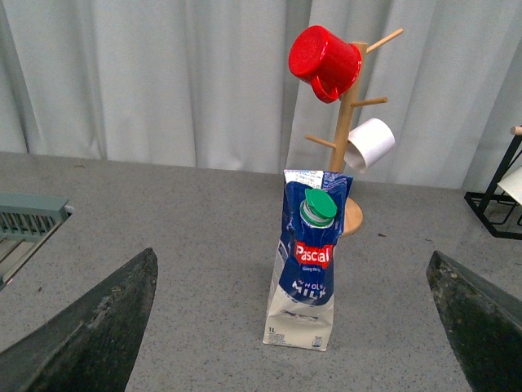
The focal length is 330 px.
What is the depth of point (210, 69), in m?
0.619
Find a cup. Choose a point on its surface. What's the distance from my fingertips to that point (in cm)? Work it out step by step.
Where the fingertips would meet: pixel (289, 270), depth ≈ 10.2 cm
Cup: pixel (325, 61), depth ≈ 39.2 cm
Ahead = object depth − fingertip depth = 39.2 − 10.2 = 29.0 cm
Right of the fingertips ≈ 6.9 cm
Down from the fingertips ≈ -19.0 cm
Straight-line distance = √(ahead² + right² + down²) = √(29.0² + 6.9² + (-19.0)²) = 35.3 cm
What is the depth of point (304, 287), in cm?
28.8
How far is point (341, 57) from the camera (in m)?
0.401
